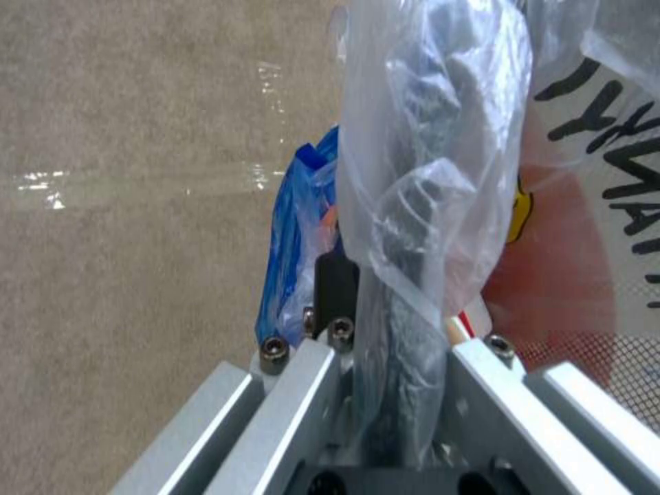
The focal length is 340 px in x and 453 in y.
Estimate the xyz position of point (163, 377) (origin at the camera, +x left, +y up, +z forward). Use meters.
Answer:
(0.199, -0.118, 0.402)

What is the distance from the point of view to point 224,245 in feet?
1.573

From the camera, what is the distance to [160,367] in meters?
0.404

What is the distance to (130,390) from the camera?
0.386m

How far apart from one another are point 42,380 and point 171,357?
12.8 centimetres

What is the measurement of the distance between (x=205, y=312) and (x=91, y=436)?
15.4 cm

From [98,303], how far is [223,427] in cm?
41.8

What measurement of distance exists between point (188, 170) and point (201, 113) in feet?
0.288

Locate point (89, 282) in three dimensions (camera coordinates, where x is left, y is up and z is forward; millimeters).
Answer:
(294, -33, 407)

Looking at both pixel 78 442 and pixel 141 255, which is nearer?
pixel 78 442

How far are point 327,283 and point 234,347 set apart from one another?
0.349m

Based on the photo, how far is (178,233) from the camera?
46.2 centimetres

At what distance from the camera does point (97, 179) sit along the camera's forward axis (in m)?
0.450

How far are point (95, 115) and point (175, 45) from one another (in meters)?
0.172

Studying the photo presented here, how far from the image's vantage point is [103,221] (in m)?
0.435

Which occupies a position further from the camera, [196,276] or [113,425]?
[196,276]

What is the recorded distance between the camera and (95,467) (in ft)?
1.163

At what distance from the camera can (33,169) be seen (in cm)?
42.9

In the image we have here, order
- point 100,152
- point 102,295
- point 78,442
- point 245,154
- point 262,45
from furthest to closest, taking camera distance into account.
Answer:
1. point 262,45
2. point 245,154
3. point 100,152
4. point 102,295
5. point 78,442

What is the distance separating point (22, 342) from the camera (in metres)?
0.367

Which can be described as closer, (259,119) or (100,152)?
(100,152)

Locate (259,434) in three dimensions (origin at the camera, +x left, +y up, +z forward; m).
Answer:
(0.014, -0.028, 0.067)

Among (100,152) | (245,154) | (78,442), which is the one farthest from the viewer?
(245,154)
